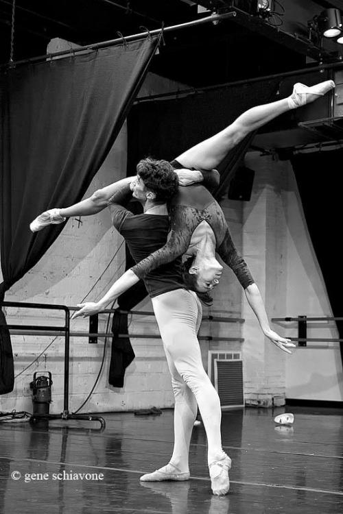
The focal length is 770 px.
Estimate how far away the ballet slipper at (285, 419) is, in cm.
698.4
